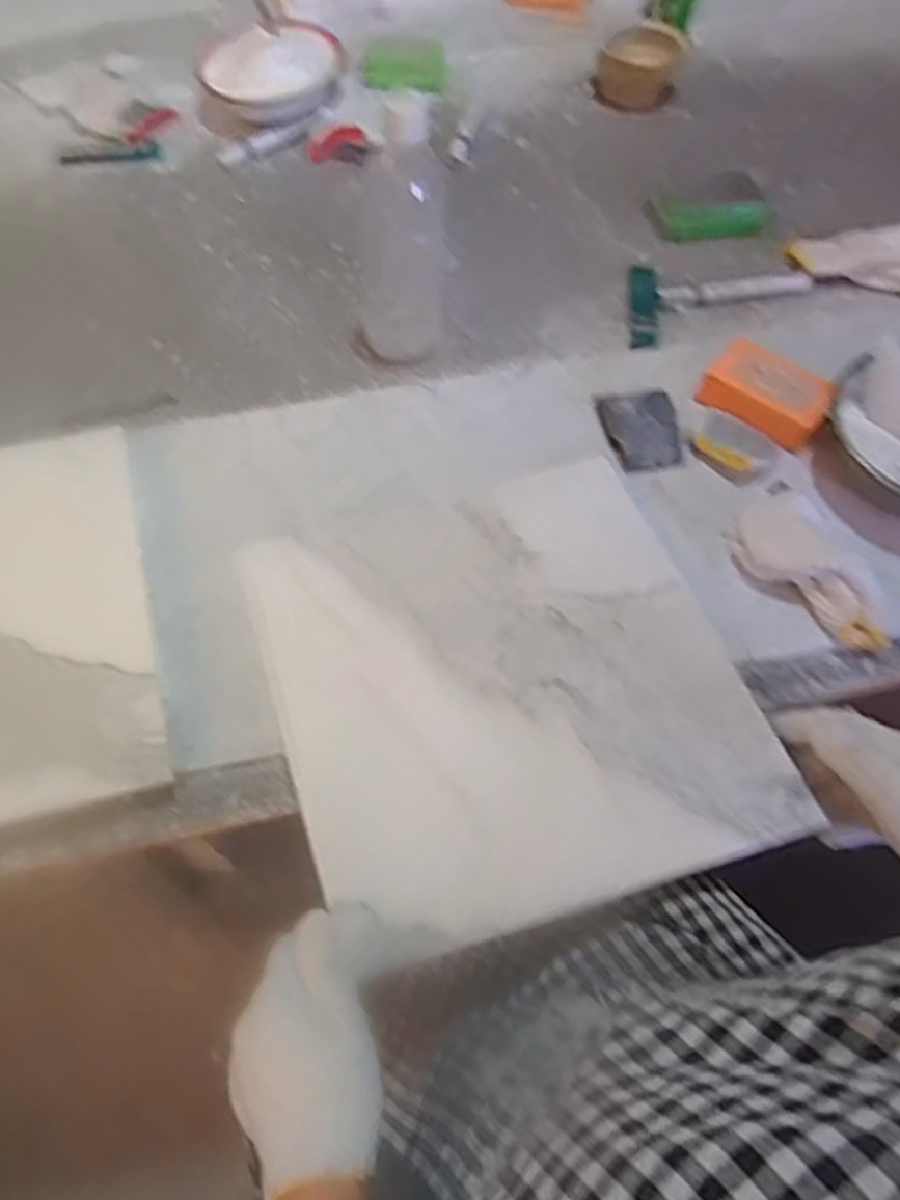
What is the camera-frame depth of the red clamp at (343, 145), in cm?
84.7
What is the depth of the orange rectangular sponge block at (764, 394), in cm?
64.0
